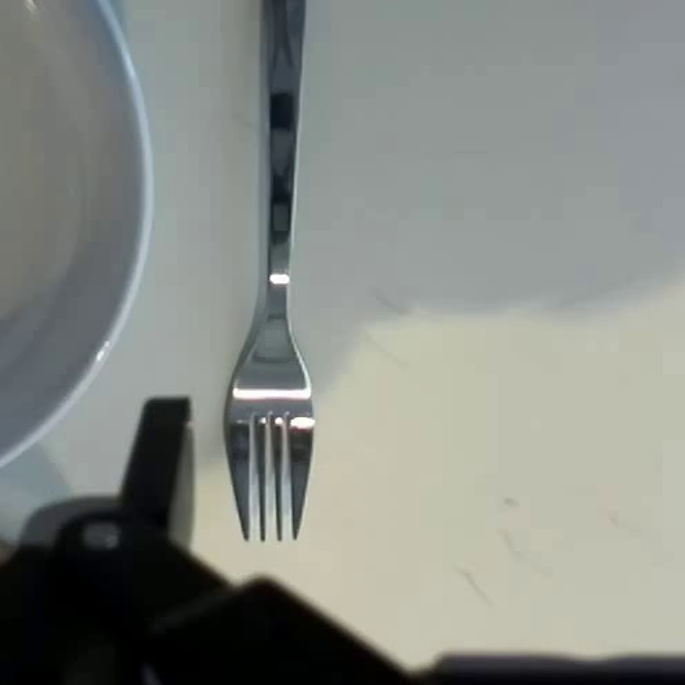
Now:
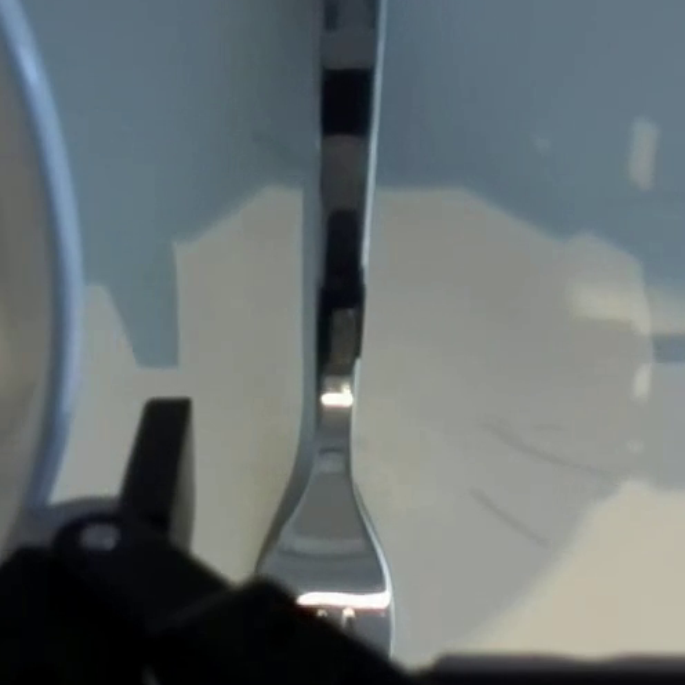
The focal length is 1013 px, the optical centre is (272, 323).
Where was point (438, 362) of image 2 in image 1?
[339, 256]
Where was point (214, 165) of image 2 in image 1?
[206, 135]
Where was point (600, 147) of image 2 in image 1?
[430, 126]
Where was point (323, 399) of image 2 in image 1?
[271, 278]
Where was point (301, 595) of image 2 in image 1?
[258, 402]
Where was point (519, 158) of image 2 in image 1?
[384, 132]
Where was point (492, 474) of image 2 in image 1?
[373, 327]
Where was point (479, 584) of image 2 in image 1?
[367, 399]
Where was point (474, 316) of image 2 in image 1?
[360, 228]
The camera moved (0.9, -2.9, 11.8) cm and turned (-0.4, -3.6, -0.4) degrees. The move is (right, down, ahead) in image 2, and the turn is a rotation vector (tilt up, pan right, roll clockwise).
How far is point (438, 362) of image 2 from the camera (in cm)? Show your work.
In image 1: (339, 256)
Lens distortion: small
Corrected for the turn = (339, 256) rotated by (0.4, 3.6, 0.4) degrees = (404, 249)
Disparity in y = 249 - 362 = -113 px
Pixels from centre = 249 - 323 = -74 px
Depth = (focal length * move down - pixels from centre * move ahead) / disparity = (1013 * (-2.9) - (-74) * 11.8) / (-113) = (-2937.7 - (-873.2)) / (-113) = -2064.5 / (-113) = 18.3 cm
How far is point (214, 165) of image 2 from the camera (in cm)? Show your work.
In image 1: (206, 135)
Lens distortion: small
Corrected for the turn = (206, 135) rotated by (0.4, 3.6, 0.4) degrees = (271, 128)
Disparity in x = 271 - 214 = 57 px
Pixels from centre = 271 - 272 = -1 px
Depth = (focal length * move right - pixels from centre * move ahead) / disparity = (1013 * 0.9 - (-1) * 11.8) / 57 = (911.7 - (-11.8)) / 57 = 923.5 / 57 = 16.2 cm
